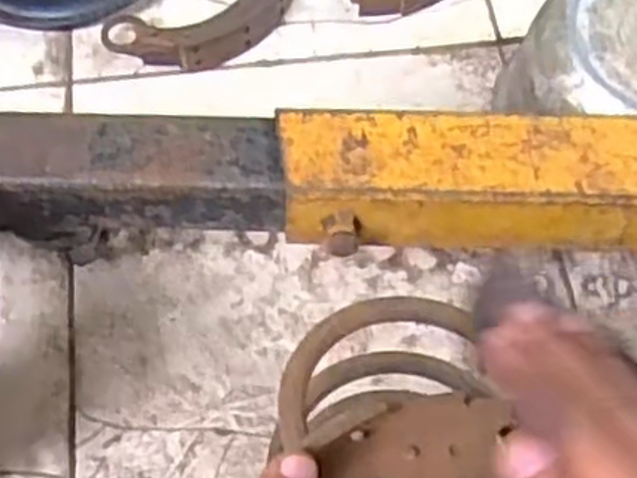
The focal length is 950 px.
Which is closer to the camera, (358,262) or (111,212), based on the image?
(111,212)

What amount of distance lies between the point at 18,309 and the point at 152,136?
0.686 ft

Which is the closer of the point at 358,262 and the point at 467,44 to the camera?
the point at 358,262

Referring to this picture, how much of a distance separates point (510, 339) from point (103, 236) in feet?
1.50

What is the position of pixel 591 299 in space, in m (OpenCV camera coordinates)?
(0.218, 0.048, 0.780)

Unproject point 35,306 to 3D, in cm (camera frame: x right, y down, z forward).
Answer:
(-22.9, 5.5, 75.7)

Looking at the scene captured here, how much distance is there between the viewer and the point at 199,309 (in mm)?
759

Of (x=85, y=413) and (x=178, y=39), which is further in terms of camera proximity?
(x=178, y=39)

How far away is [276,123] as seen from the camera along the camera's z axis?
0.66 meters

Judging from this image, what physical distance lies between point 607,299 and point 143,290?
0.37 m

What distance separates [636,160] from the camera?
2.111 ft

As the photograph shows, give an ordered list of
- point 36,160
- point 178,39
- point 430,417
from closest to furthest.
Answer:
1. point 430,417
2. point 36,160
3. point 178,39

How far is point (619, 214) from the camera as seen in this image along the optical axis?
646mm

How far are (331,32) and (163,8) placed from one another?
161 millimetres

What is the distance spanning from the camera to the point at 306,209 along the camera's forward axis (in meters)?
0.64

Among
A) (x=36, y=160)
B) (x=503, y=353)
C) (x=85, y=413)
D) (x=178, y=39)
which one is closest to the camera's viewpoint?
(x=503, y=353)

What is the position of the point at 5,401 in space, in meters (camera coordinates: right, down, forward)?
(-0.243, 0.125, 0.726)

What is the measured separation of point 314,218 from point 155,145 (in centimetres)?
11.9

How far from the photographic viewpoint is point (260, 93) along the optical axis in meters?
0.85

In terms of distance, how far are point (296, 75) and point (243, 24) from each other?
0.220 ft

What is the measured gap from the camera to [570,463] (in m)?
0.33

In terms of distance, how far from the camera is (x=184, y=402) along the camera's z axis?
72.5 cm

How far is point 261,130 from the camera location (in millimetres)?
655
